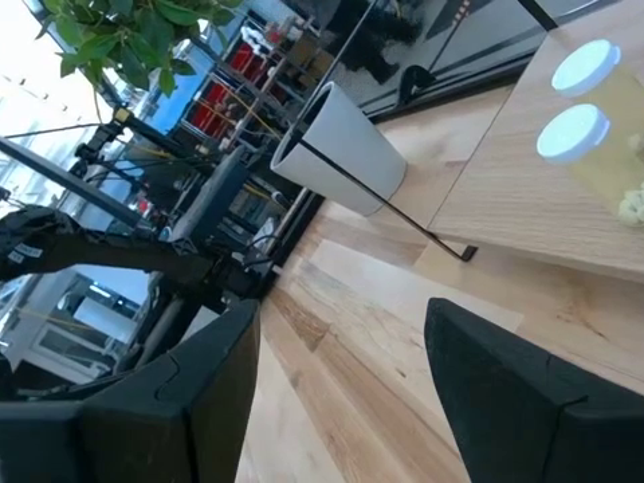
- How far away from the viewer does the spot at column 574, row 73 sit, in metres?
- about 0.201 metres
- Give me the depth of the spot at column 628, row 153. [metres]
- about 0.193 metres
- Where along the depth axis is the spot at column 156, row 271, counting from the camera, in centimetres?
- about 67.2 centimetres
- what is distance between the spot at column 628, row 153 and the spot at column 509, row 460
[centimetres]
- about 17.5 centimetres
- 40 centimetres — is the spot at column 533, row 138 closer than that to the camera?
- yes
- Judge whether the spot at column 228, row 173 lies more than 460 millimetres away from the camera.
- yes
